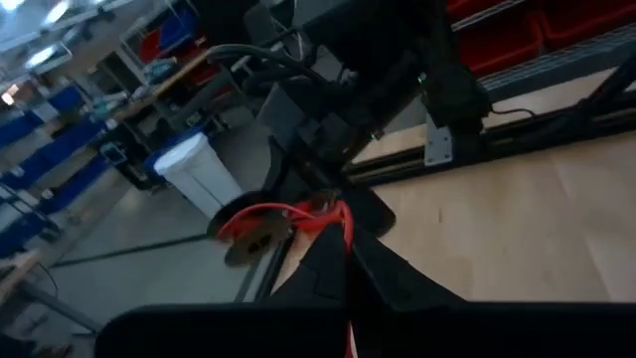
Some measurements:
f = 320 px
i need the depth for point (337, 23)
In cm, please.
Approximately 22.6 cm.

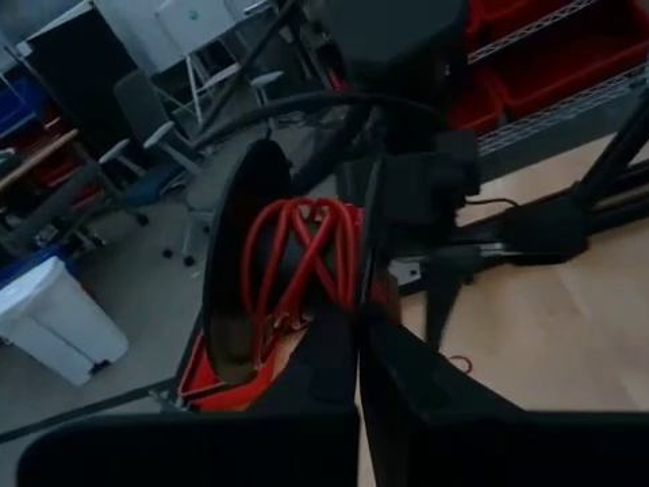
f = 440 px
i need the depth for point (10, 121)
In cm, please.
Approximately 412.3 cm.

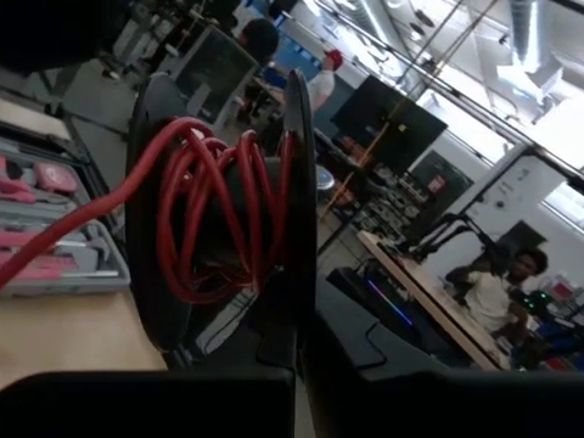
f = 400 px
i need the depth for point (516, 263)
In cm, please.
Approximately 290.2 cm.

